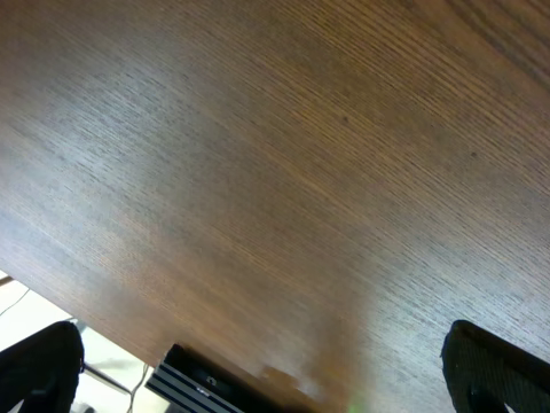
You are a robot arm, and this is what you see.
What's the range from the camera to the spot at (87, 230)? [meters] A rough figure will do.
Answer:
0.30m
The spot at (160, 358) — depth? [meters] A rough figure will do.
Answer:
0.36m
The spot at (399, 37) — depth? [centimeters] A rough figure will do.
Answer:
17cm
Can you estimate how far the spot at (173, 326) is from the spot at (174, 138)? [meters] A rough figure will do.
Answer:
0.18m
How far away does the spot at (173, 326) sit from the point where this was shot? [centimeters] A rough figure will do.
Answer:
33cm
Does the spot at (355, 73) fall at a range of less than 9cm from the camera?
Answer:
nope
